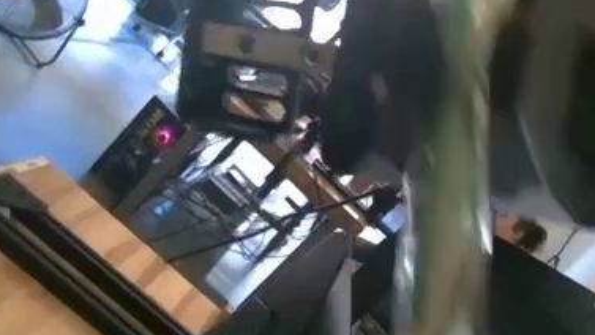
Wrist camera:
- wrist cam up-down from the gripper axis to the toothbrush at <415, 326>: 0.4 cm down
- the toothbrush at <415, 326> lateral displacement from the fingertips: 0.2 cm left
